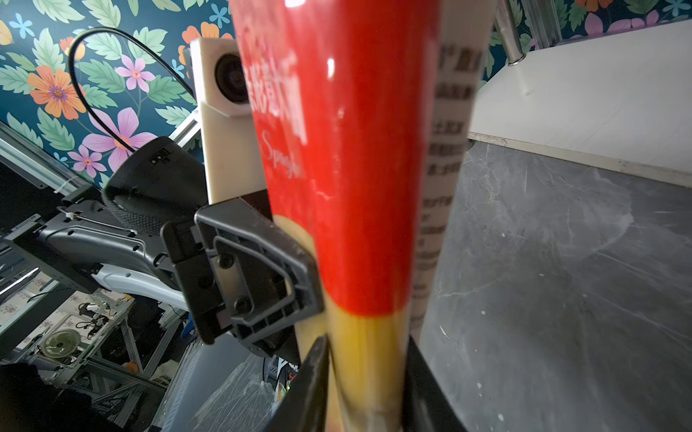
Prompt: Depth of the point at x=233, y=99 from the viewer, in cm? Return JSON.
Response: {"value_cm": 12.6}

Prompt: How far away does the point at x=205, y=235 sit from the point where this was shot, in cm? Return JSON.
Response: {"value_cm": 10.9}

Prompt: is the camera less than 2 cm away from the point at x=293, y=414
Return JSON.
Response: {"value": false}

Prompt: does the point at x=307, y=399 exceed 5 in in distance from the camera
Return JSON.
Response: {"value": false}

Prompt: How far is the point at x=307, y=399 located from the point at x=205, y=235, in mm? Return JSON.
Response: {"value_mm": 81}

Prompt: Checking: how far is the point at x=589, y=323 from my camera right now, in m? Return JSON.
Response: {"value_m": 0.217}

